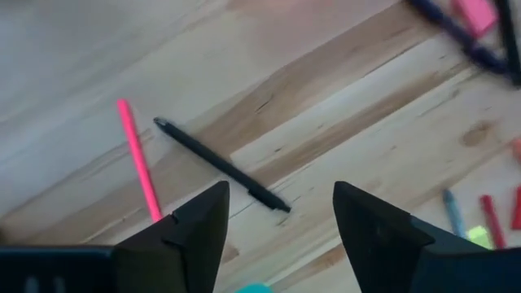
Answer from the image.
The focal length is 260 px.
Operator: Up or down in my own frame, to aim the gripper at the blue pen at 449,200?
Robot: In the end effector's frame, pointing straight at the blue pen at 449,200 requires the gripper to move down.
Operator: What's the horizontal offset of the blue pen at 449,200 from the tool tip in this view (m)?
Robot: The left/right gap between the gripper fingers and the blue pen at 449,200 measures 0.182 m to the right.
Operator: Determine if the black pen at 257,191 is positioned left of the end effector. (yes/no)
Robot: Yes
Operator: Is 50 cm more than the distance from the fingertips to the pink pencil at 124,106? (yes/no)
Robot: Yes
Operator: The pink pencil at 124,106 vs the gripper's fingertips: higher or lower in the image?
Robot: The pink pencil at 124,106 is higher in the image.
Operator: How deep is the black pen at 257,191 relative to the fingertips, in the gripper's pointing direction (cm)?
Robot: The remaining forward travel before the fingers are even with the black pen at 257,191 is 12.0 cm.
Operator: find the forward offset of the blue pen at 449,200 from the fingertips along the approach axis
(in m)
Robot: Along where the gripper points, the separation between its tips and the blue pen at 449,200 is 0.138 m.
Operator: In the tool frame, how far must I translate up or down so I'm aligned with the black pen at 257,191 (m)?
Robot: In gripper coordinates, the vertical correction needed to align with the black pen at 257,191 is 0.065 m down.
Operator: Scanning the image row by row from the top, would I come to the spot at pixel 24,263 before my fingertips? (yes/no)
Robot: No.
